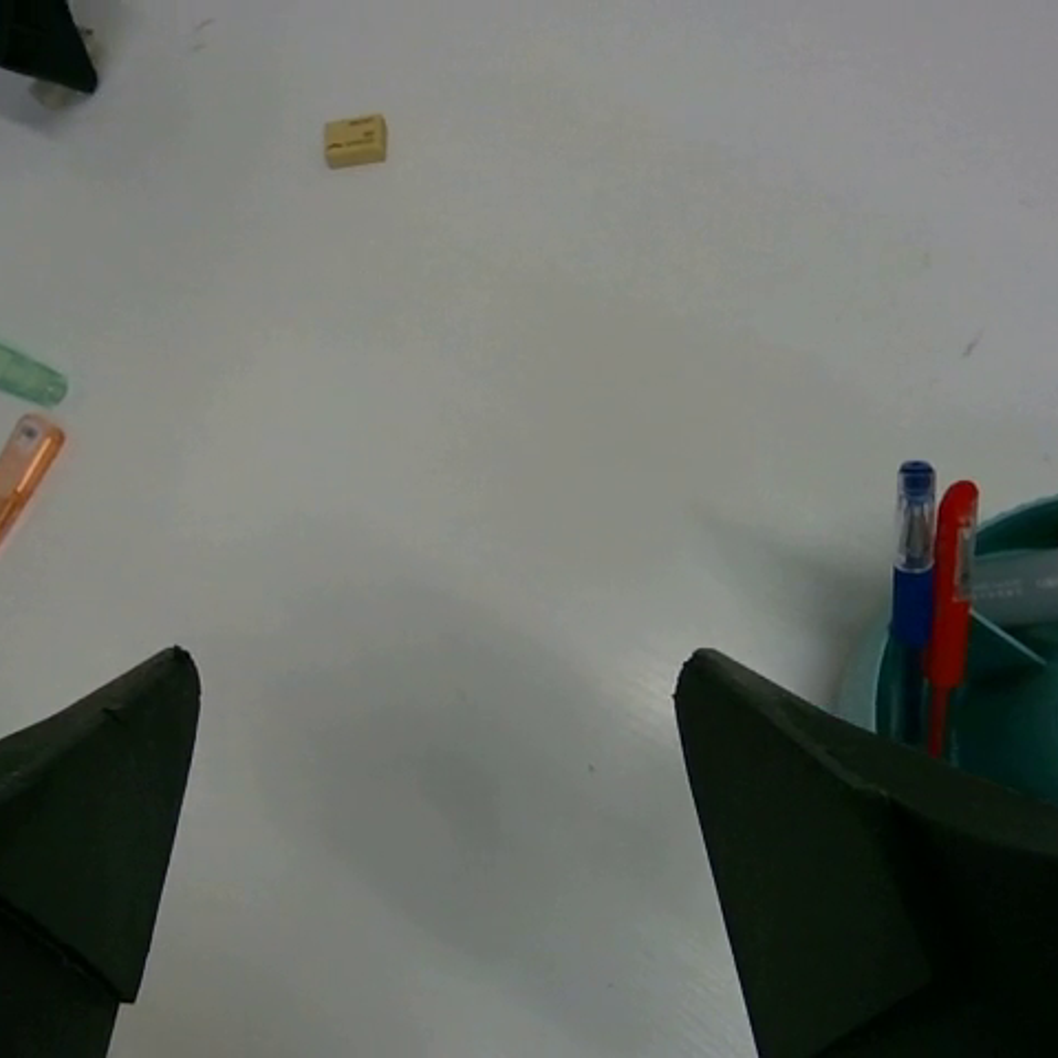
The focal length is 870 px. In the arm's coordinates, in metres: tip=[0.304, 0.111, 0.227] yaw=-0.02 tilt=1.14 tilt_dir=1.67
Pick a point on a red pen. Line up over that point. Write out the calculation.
Red pen: pixel (955, 541)
Spot straight below the gripper: (588, 734)
Gap right in the picture ≈ 0.121 m
Gap up in the picture ≈ 0.046 m
Picture right, in the arm's axes = (cos(yaw), sin(yaw)) = (cos(-0.02), sin(-0.02)) = (1.000, -0.020)
Picture up, in the arm's axes = (-sin(yaw), cos(yaw)) = (0.020, 1.000)
Move = gap right × picture right + gap up × picture up = 0.121 × (1.000, -0.020) + 0.046 × (0.020, 1.000) = (0.122, 0.044) m
New position = tip + move = (0.304, 0.111) + (0.122, 0.044) = (0.426, 0.155) m
Length of the move = √(0.122² + 0.044²) = 0.130 m
Lined up already (within 0.02 m)? 0.130 ≥ 0.02, so no
